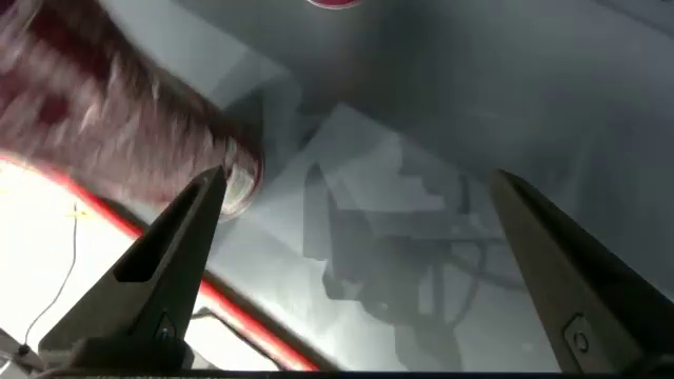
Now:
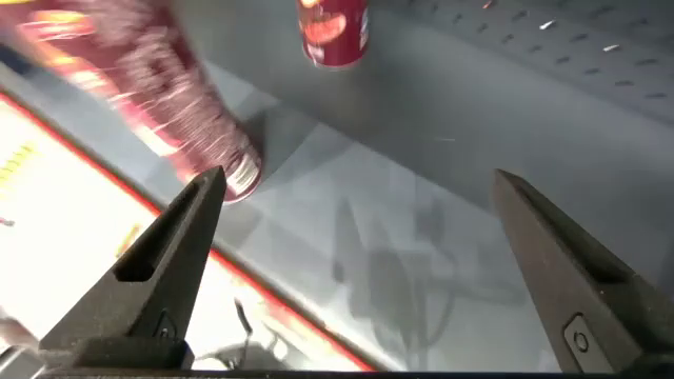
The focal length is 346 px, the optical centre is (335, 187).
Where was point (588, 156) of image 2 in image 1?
[669, 137]
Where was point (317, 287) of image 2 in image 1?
[309, 310]
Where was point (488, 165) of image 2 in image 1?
[534, 149]
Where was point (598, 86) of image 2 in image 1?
out of view
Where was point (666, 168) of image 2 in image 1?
out of view
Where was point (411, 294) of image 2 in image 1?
[428, 320]
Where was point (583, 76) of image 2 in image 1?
out of view
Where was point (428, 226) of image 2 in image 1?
[452, 231]
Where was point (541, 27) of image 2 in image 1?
out of view
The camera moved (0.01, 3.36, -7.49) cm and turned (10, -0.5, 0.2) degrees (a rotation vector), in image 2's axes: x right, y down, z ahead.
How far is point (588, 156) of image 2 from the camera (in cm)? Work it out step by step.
Same point in image 1: (669, 137)
Lens distortion: small
Corrected for the turn = (669, 137) rotated by (-10, 0.5, -0.2) degrees = (671, 196)
Disparity in x = 671 - 588 = 83 px
Pixels from centre = 671 - 335 = 336 px
Depth = (focal length * move right - pixels from centre * move ahead) / disparity = (346 * 0.01 - 336 * (-7.49)) / 83 = (3.46 - (-2516.64)) / 83 = 2520.1 / 83 = 30.4 cm
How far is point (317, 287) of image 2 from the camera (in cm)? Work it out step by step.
Same point in image 1: (309, 310)
Lens distortion: small
Corrected for the turn = (309, 310) rotated by (-10, 0.5, -0.2) degrees = (311, 383)
Disparity in y = 383 - 287 = 96 px
Pixels from centre = 383 - 187 = 196 px
Depth = (focal length * move down - pixels from centre * move ahead) / disparity = (346 * 3.36 - 196 * (-7.49)) / 96 = (1162.56 - (-1468.04)) / 96 = 2630.6 / 96 = 27.4 cm
